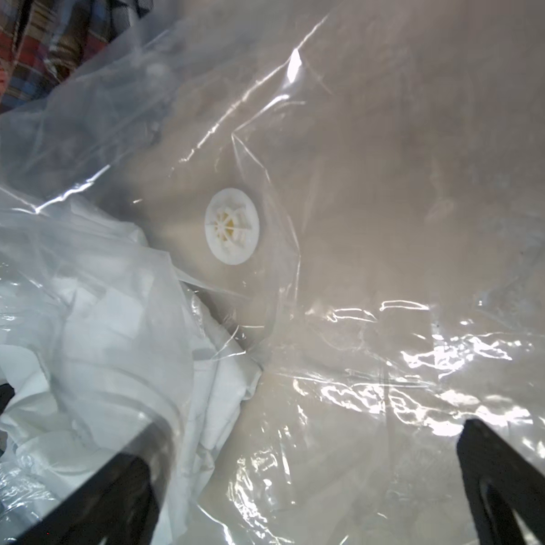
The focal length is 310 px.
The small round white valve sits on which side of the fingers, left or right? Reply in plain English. I'm going with left.
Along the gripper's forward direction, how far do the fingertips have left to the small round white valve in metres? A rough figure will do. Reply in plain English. 0.17 meters more.
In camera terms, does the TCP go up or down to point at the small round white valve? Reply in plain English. Go up to aim at the small round white valve.
